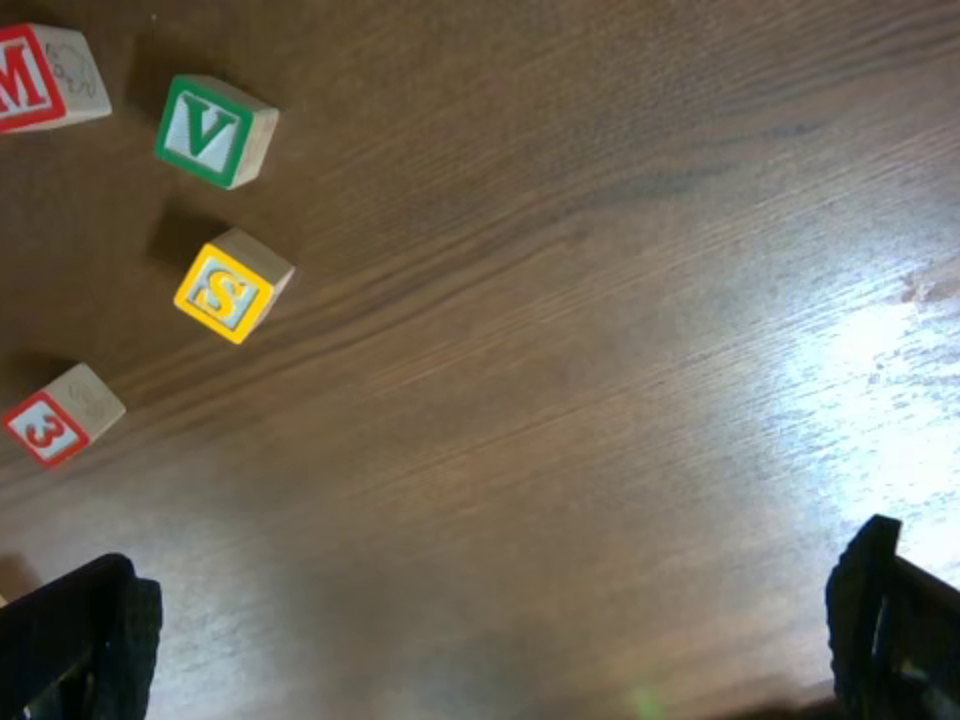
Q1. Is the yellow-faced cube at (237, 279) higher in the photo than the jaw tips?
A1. yes

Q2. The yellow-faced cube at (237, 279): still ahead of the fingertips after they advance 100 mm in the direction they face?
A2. yes

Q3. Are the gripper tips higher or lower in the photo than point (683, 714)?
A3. higher

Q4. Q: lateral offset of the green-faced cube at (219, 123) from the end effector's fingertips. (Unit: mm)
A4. left: 86 mm

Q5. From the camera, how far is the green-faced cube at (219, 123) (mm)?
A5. 227 mm

